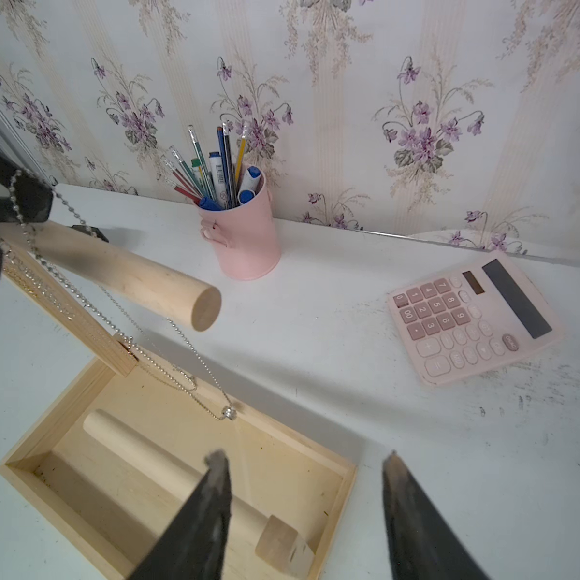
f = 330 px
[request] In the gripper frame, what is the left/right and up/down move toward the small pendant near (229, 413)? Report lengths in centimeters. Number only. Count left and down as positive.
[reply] (7.6, 17.2)
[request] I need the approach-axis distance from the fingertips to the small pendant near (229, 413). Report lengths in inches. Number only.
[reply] 7.2
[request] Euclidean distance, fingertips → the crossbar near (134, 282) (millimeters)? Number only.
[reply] 93
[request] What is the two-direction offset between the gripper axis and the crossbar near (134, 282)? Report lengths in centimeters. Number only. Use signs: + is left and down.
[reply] (6.8, -3.1)
